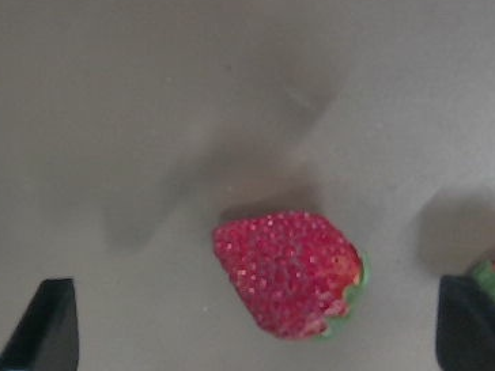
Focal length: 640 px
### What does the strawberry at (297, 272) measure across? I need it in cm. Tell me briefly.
The true width of the strawberry at (297, 272) is 2.9 centimeters.

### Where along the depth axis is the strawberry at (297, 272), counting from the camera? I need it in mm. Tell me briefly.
The range from the camera to the strawberry at (297, 272) is 149 millimeters.

